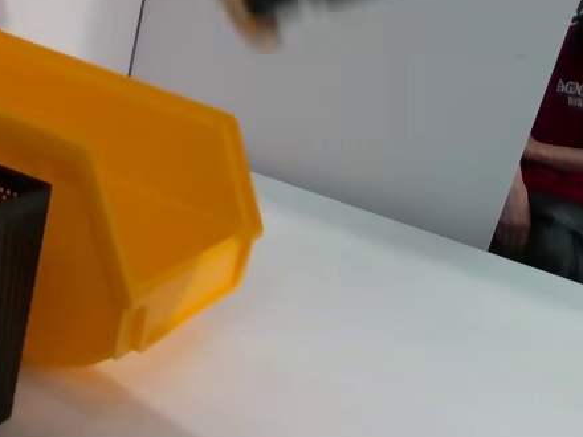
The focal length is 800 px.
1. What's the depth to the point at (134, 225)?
approx. 48.7 centimeters
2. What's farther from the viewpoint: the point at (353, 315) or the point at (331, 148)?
the point at (331, 148)
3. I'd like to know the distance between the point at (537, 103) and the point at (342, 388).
approx. 41.2 centimeters
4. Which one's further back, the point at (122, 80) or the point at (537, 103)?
the point at (537, 103)
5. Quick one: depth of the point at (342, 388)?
approx. 45.1 centimeters
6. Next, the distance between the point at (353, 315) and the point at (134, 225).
approx. 15.9 centimeters
